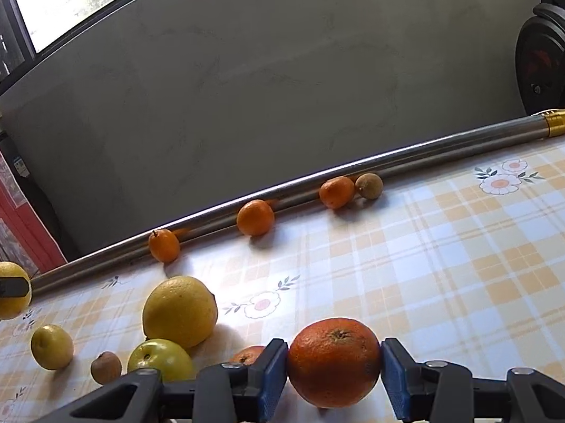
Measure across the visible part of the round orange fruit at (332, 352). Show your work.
Physical size ≈ 2.9 cm
Opposite edges: (330, 318), (337, 408)
Size in pixels = √((337 − 330)² + (408 − 318)²) = 90 px
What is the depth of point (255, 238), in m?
0.394
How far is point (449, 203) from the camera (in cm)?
33.2
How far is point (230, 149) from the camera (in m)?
1.353
